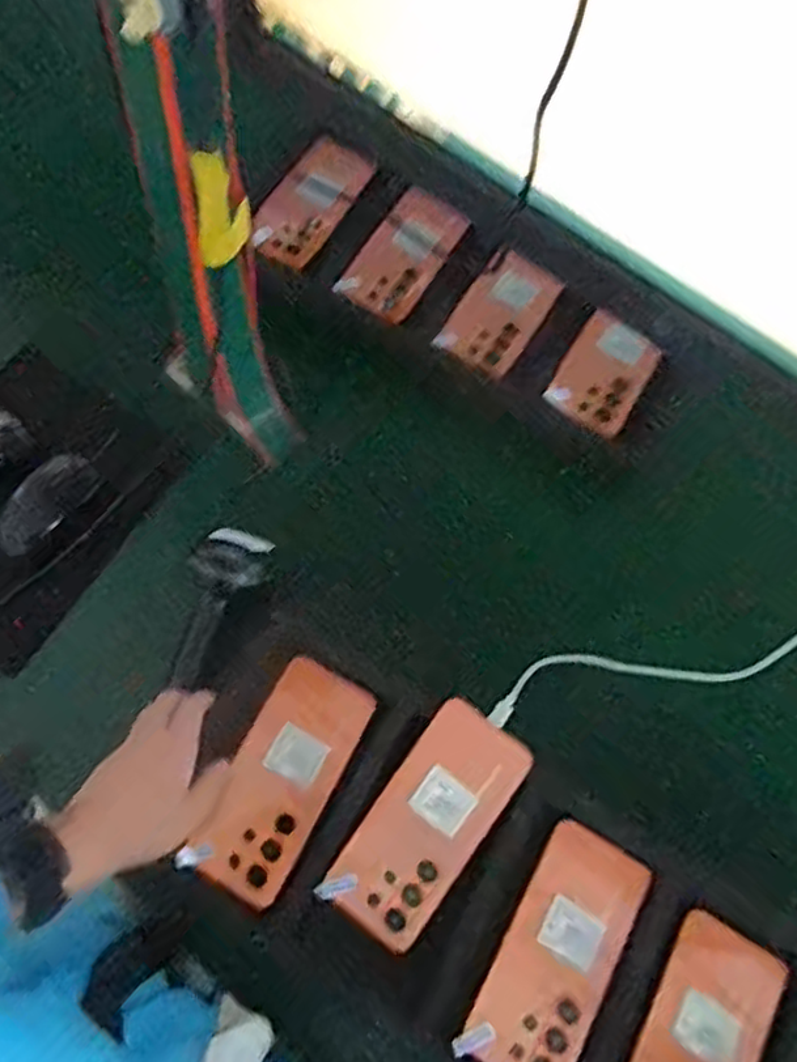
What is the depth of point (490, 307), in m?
0.772
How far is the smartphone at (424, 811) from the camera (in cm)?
59.2
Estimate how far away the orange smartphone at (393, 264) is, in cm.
80.4
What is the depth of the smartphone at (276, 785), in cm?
60.3
